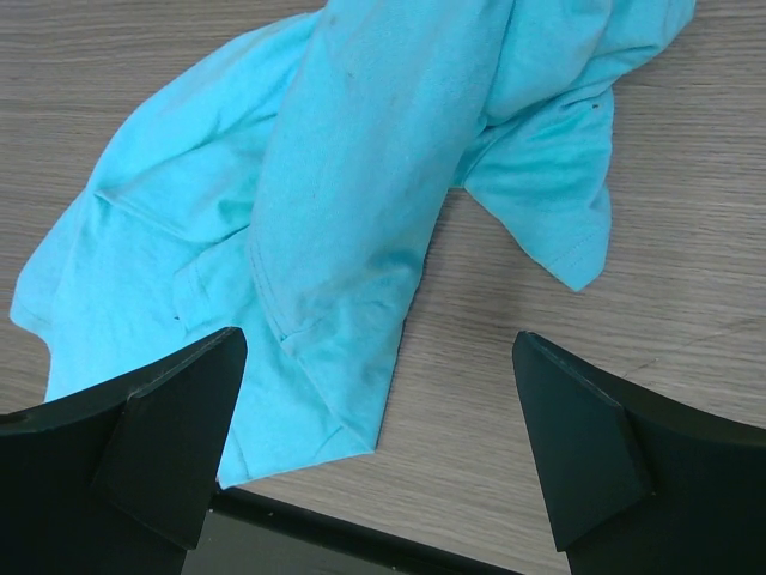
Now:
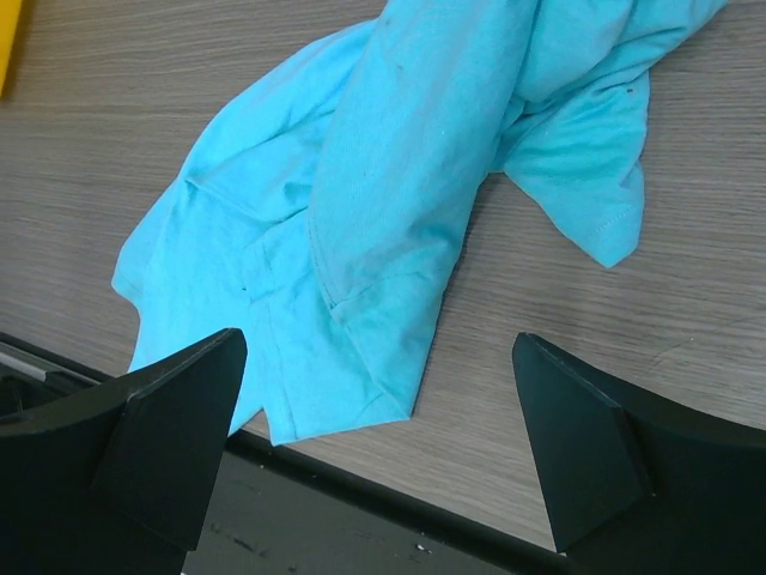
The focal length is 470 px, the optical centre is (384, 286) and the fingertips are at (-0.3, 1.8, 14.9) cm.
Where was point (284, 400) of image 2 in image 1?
[233, 439]
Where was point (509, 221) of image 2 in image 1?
[471, 240]
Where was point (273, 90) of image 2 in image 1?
[197, 90]
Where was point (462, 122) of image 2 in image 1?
[428, 147]
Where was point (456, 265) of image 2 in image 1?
[417, 289]
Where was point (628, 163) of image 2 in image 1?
[596, 184]
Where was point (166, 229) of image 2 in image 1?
[76, 252]
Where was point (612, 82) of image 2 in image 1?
[578, 97]
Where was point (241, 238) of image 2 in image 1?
[168, 262]
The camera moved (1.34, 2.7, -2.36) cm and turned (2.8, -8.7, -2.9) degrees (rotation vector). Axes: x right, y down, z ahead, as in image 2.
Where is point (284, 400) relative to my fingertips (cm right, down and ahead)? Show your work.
Match in image 1: (233, 439)
Lens distortion: small
With the camera's turn undone = (233, 439) rotated by (-2.8, 8.7, 2.9) degrees = (299, 453)
Disparity in y = 453 - 400 = 53 px
Pixels from centre = 453 - 286 = 167 px
Depth = (focal length * move down - pixels from centre * move ahead) / disparity = (470 * 2.7 - 167 * (-2.36)) / 53 = (1269 - (-394.12)) / 53 = 1663.12 / 53 = 31.4 cm
Right of the camera = (x - centre x) * depth / focal length = (284 - 384) * 31.4 / 470 = -6.7 cm
Down from the camera = (y - centre y) * depth / focal length = (400 - 286) * 31.4 / 470 = 7.6 cm
From the fingertips = (right, down, depth) - fingertips = (-6.7, 7.6, 31.4) - (-0.3, 1.8, 14.9) = (-6.4, 5.8, 16.5) cm
Between the fingers? no
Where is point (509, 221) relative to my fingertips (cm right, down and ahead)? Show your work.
Match in image 1: (471, 240)
Lens distortion: small
With the camera's turn undone = (471, 240) rotated by (-2.8, 8.7, 2.9) degrees = (549, 268)
Disparity in y = 268 - 221 = 47 px
Pixels from centre = 268 - 286 = -18 px
Depth = (focal length * move down - pixels from centre * move ahead) / disparity = (470 * 2.7 - (-18) * (-2.36)) / 47 = (1269 - 42.48) / 47 = 1226.52 / 47 = 26.1 cm
Right of the camera = (x - centre x) * depth / focal length = (509 - 384) * 26.1 / 470 = 6.9 cm
Down from the camera = (y - centre y) * depth / focal length = (221 - 286) * 26.1 / 470 = -3.6 cm
From the fingertips = (right, down, depth) - fingertips = (6.9, -3.6, 26.1) - (-0.3, 1.8, 14.9) = (7.2, -5.4, 11.2) cm
Between the fingers? no
